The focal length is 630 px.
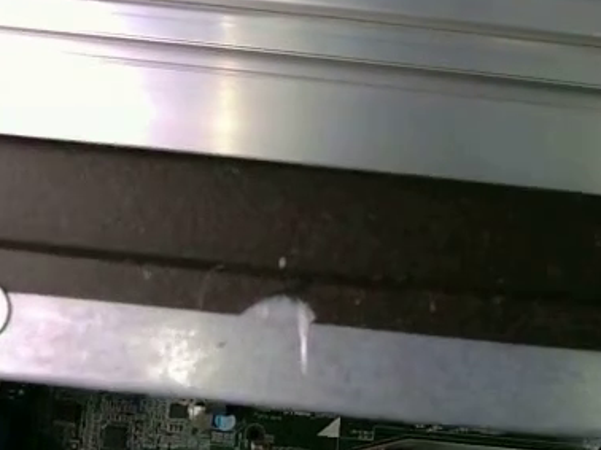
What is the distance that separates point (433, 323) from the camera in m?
0.047

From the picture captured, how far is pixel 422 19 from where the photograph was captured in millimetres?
211

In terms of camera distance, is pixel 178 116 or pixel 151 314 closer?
pixel 151 314

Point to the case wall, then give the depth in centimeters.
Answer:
[379, 353], 4.8 centimeters

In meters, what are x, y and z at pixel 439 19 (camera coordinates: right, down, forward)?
(0.047, -0.070, 0.210)

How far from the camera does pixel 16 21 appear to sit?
22.6 centimetres

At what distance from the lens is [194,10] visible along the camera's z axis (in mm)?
220

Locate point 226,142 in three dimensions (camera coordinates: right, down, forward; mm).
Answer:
(-24, -28, 217)

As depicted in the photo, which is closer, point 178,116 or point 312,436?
point 312,436

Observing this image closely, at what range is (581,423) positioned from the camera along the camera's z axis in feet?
0.152

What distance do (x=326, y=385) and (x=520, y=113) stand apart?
7.07 inches

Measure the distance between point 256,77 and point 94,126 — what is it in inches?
2.27

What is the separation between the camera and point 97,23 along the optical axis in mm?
223

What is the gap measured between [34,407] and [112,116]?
0.096 m

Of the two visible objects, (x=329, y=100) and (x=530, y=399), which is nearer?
(x=530, y=399)

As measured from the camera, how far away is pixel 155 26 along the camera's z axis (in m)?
0.221

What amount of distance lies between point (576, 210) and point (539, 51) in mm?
179

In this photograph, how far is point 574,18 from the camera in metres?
0.204
